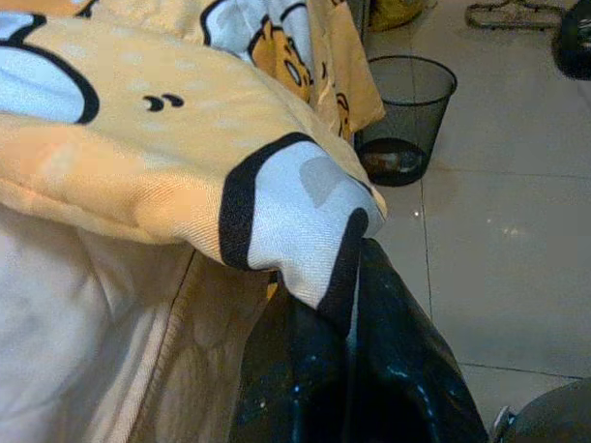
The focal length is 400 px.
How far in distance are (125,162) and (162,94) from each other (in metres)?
0.070

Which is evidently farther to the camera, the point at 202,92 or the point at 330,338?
the point at 202,92

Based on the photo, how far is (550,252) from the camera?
2.838 feet

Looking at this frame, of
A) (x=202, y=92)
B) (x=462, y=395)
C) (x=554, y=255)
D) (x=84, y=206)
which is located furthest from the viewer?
(x=554, y=255)

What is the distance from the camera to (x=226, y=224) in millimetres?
68

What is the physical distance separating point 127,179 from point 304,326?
44mm

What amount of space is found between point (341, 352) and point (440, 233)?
0.902 meters

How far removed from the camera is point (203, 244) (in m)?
0.068

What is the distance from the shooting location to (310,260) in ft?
0.217

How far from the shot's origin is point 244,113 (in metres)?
0.125

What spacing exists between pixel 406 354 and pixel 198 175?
48mm

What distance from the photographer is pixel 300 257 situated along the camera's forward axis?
0.066 metres

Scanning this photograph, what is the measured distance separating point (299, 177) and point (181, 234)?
0.025 meters

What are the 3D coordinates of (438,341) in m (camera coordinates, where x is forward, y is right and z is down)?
(0.065, 0.023, 0.020)

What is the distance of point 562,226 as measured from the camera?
898 millimetres

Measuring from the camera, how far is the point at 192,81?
15.1 cm

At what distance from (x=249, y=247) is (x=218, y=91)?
0.096 m

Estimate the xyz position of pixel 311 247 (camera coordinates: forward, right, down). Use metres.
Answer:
(0.067, 0.003, 0.004)

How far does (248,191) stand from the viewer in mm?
72

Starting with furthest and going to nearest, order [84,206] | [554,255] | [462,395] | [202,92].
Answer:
[554,255]
[202,92]
[84,206]
[462,395]

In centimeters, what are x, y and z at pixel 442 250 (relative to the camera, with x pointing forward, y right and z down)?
(88.0, 32.8, 6.5)

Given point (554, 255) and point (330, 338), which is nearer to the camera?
point (330, 338)

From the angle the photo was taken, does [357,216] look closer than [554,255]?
Yes
